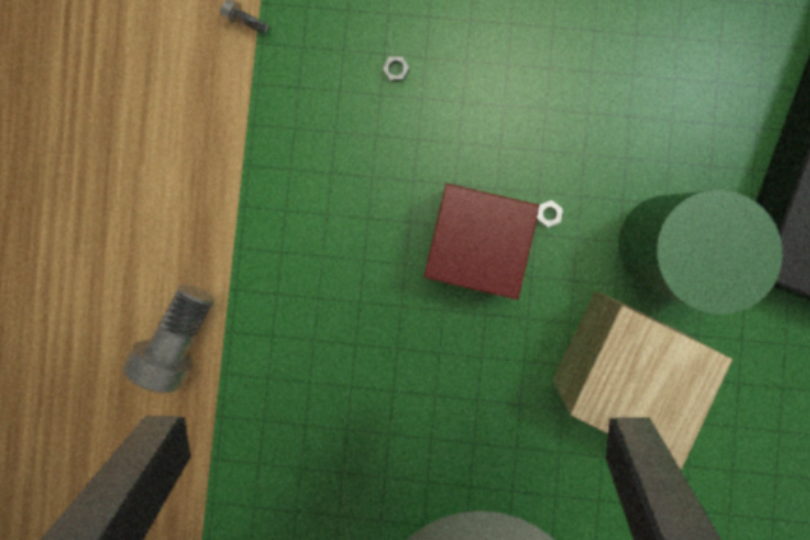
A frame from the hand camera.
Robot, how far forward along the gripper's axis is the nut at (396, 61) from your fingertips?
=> Approximately 0.164 metres.
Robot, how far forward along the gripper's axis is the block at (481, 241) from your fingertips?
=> Approximately 0.106 metres.
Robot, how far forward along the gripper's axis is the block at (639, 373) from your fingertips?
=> Approximately 0.083 metres.
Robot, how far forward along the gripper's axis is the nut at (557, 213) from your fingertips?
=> Approximately 0.138 metres.
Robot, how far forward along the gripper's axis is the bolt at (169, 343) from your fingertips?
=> Approximately 0.111 metres.
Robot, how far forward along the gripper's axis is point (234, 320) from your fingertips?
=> Approximately 0.130 metres.
